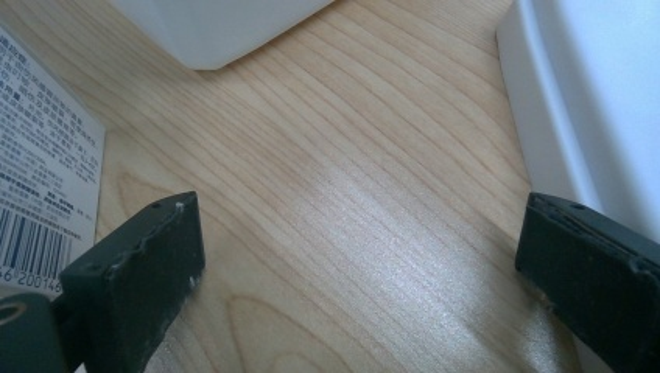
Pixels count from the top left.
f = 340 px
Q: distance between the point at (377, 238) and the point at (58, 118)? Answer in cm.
9.9 cm

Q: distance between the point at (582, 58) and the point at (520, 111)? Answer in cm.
2.3 cm

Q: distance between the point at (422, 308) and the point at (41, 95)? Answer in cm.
11.9 cm

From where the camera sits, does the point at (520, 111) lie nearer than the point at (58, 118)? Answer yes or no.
no

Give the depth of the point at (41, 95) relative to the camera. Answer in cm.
9.1 cm

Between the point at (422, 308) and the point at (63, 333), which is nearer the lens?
the point at (63, 333)

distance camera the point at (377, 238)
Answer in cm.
10.2 cm

